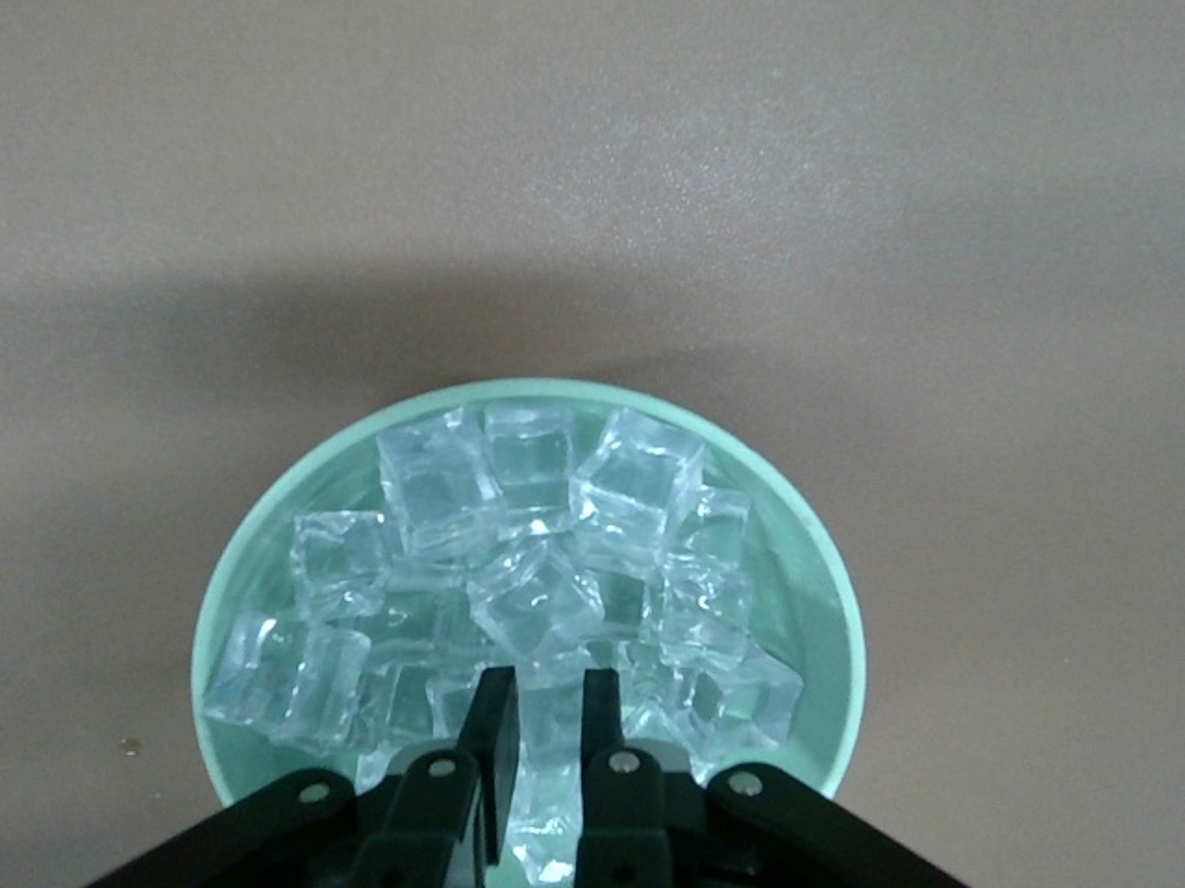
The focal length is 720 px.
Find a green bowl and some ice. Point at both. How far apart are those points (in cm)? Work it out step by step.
Green bowl: pixel (804, 615), depth ~ 15.0 cm
Ice: pixel (528, 433), depth ~ 14.2 cm
Offset across the image ~ 6.9 cm
Depth offset = 15.0 - 14.2 = 0.8 cm
Straight-line distance = sqrt(offset across the image**2 + depth offset**2) = sqrt(6.9**2 + 0.8**2) = 6.9 cm
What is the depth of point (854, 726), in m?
0.143
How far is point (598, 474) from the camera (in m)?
0.145
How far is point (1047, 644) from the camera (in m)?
0.206
